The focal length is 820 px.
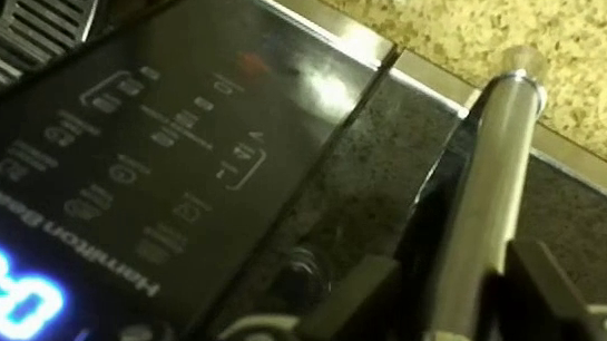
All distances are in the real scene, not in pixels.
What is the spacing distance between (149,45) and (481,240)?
0.129 metres

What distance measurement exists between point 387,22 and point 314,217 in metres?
0.163

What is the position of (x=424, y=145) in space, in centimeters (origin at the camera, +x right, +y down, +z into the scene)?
(4.2, -0.9, 28.6)

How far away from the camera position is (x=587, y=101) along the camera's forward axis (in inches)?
13.77

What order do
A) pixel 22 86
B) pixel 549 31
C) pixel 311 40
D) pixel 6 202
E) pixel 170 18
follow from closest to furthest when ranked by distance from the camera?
pixel 6 202 → pixel 22 86 → pixel 170 18 → pixel 311 40 → pixel 549 31

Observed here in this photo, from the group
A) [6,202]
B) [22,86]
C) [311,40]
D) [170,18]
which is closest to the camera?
[6,202]

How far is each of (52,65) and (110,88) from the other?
0.017 meters

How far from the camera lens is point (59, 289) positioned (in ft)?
0.543

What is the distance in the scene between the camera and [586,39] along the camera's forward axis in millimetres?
339

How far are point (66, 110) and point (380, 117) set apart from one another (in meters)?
0.115

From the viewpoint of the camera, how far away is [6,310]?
0.512ft

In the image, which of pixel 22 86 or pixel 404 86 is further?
pixel 404 86

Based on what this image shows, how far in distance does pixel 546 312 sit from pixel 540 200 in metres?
0.161

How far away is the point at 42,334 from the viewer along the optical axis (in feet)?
0.509

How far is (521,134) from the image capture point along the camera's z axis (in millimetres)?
237

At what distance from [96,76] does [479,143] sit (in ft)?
0.358

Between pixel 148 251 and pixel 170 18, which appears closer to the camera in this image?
pixel 148 251

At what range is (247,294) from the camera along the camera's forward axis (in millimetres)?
188

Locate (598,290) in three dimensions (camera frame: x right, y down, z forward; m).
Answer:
(0.094, 0.038, 0.257)

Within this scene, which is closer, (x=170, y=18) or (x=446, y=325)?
(x=446, y=325)

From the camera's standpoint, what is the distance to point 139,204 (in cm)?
19.6

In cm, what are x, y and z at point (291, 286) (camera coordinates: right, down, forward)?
(-0.3, 2.8, 19.7)

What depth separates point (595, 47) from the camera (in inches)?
13.36
